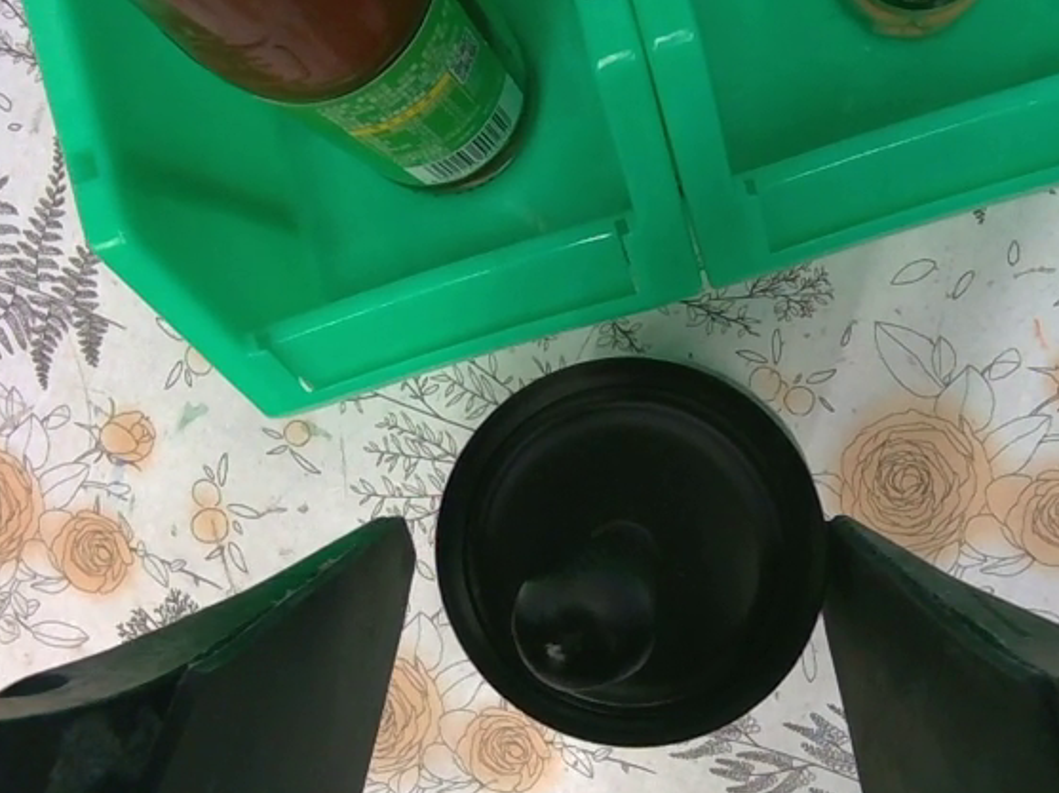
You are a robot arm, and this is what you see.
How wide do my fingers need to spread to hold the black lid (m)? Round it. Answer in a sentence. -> A grasp on the black lid requires a jaw opening of about 0.06m.
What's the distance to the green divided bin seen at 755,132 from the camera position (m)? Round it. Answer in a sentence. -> The camera depth at the green divided bin seen at 755,132 is 0.22m.
